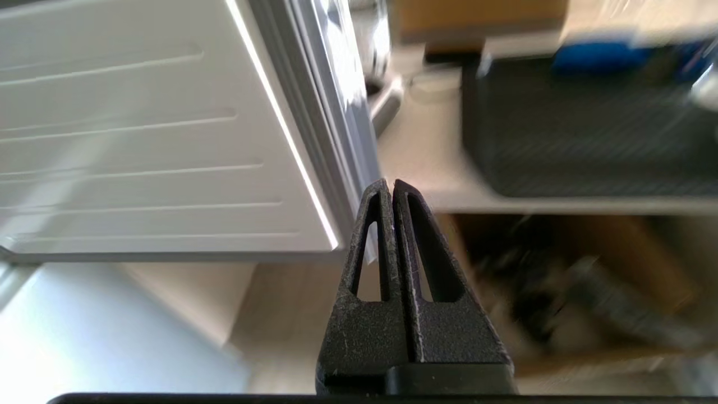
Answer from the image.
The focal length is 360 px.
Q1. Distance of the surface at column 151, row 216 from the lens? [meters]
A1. Close to 0.45 m.

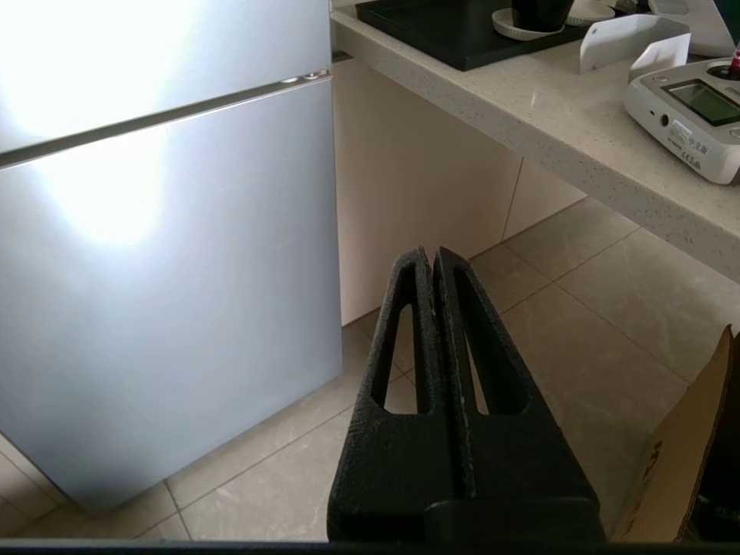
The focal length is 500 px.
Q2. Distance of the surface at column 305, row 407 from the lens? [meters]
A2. Close to 1.23 m.

